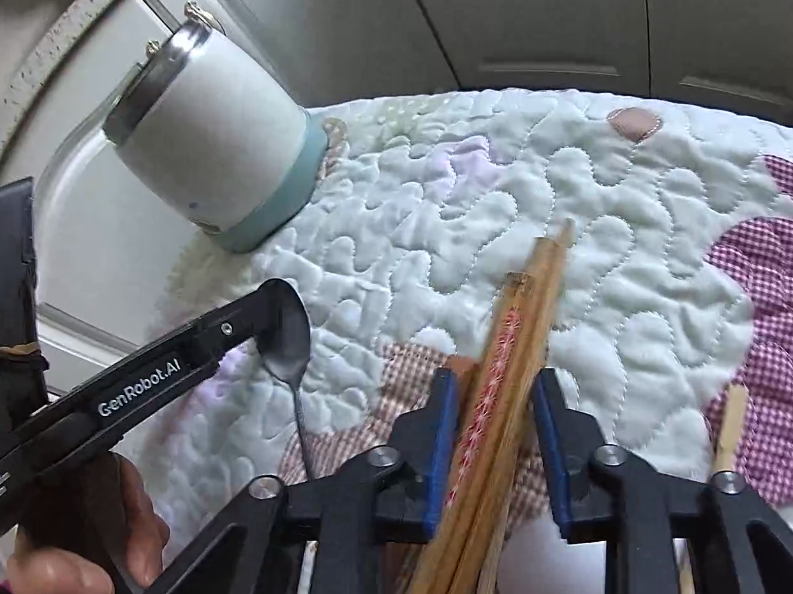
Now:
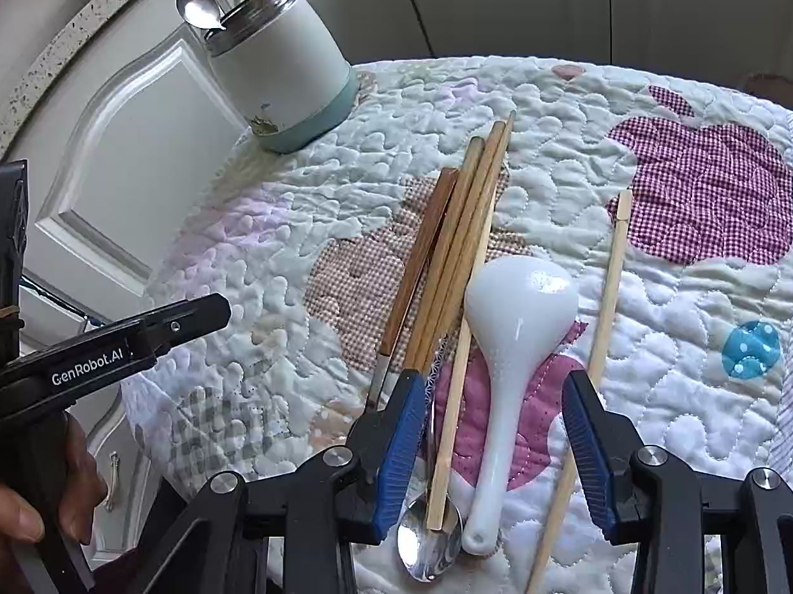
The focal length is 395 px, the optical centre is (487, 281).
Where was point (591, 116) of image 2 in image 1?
[680, 219]
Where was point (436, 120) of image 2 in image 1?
[426, 223]
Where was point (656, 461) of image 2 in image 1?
on the gripper
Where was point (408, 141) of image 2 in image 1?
[386, 262]
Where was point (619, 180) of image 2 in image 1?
[726, 355]
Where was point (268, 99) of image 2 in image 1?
[194, 196]
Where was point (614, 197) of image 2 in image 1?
[718, 393]
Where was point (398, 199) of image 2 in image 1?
[374, 383]
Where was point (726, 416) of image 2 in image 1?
out of view
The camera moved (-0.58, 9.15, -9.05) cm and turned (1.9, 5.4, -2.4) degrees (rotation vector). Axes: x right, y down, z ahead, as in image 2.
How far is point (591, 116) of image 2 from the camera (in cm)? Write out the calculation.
Match in image 1: (680, 219)
Lens distortion: too large to triangulate
Depth by eye ≈ 23.5 cm
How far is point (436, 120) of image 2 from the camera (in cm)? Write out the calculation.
Match in image 1: (426, 223)
Lens distortion: too large to triangulate
Depth by eye ≈ 26.0 cm
